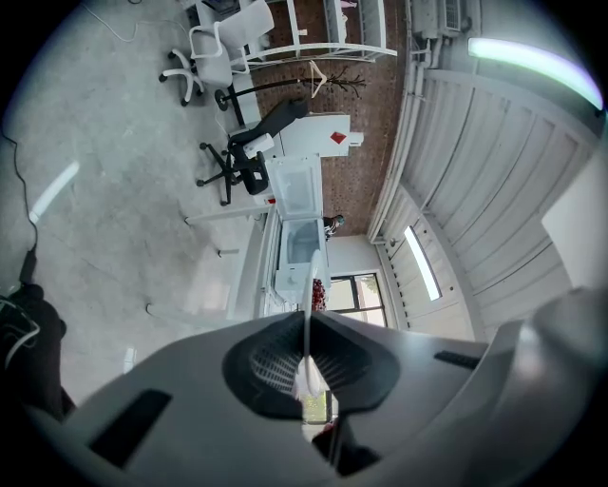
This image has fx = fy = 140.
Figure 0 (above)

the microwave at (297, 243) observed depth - 1.01 m
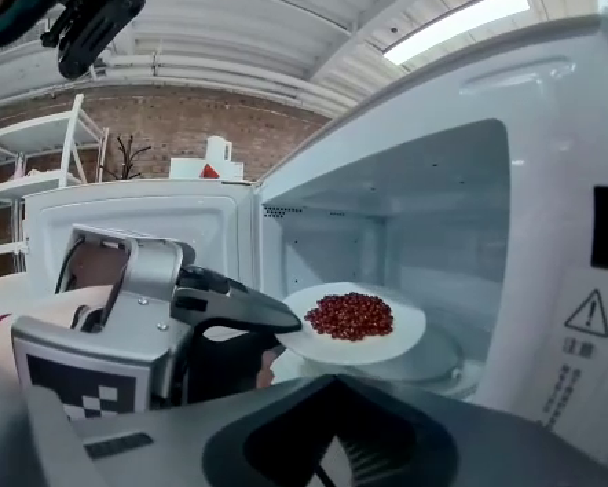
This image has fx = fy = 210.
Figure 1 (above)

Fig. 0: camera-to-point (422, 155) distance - 1.76 m
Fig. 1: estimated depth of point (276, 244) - 0.30 m
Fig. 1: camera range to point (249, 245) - 0.29 m
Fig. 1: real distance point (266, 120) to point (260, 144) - 0.29 m
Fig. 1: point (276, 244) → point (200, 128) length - 2.24 m
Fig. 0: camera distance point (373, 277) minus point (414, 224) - 1.20 m
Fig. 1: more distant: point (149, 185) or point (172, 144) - point (172, 144)
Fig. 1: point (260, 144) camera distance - 2.18 m
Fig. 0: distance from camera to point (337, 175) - 2.54 m
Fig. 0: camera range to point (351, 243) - 3.86 m
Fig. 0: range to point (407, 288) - 2.53 m
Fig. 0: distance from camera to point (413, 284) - 2.36 m
